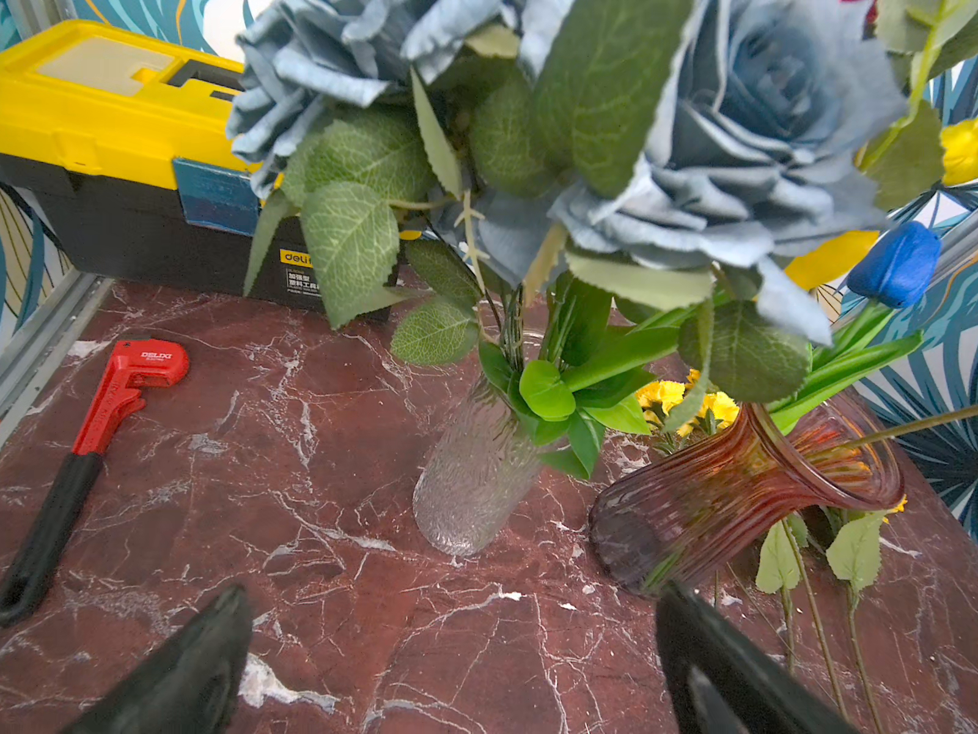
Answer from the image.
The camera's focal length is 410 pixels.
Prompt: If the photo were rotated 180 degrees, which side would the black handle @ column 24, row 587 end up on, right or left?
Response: Right

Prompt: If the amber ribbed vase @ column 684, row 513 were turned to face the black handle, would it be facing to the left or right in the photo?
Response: Left

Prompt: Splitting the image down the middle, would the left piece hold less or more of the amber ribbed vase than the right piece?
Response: Less

